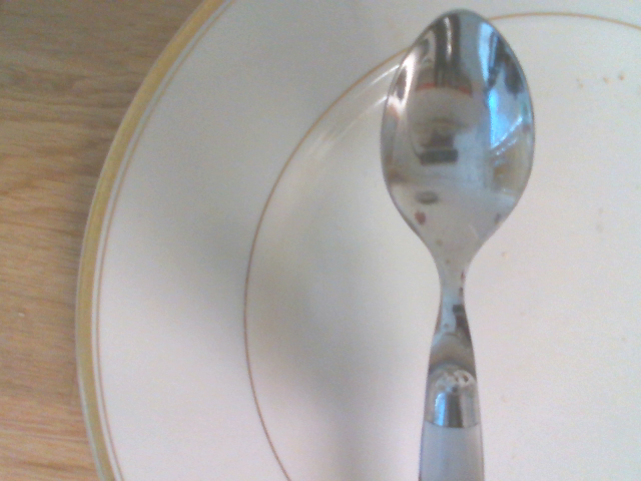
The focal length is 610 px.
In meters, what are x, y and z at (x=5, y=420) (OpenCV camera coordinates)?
(-0.091, 0.054, 0.177)

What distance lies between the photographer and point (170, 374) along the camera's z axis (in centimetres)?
16.2

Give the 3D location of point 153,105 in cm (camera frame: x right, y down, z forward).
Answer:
(-4.6, -3.5, 16.6)

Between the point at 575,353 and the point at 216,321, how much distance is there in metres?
0.102

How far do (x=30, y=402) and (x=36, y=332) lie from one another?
2.0cm

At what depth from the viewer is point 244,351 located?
16.8cm

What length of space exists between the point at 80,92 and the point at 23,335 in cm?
7.3

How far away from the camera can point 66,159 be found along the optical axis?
0.179 metres

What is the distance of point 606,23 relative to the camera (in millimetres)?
174

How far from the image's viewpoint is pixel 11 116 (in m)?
0.180

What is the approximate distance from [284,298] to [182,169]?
0.046 m

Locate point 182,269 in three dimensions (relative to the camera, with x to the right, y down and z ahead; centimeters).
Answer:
(-3.8, 0.9, 16.6)

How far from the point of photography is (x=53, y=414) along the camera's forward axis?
17.7 cm

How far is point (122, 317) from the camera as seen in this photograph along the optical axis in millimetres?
163

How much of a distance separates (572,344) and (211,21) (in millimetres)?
135

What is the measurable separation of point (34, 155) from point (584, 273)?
0.163 meters

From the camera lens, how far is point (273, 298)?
0.566ft

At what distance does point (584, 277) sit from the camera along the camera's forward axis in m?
0.175
